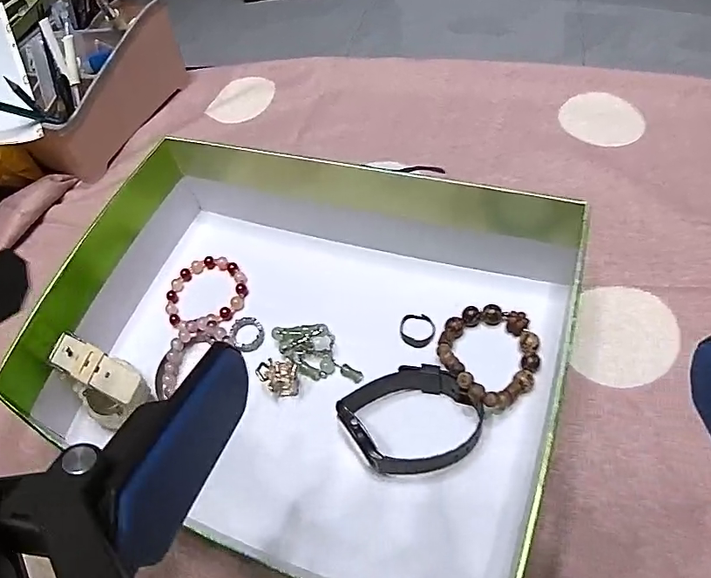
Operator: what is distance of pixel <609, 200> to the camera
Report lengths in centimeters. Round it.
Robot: 34 centimeters
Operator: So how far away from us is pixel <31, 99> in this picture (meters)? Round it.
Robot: 0.39 meters
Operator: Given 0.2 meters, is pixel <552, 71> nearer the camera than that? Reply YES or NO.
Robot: NO
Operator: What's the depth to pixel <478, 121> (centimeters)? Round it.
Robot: 41 centimeters
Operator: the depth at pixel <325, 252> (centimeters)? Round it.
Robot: 35 centimeters
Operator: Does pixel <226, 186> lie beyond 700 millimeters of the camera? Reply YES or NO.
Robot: NO
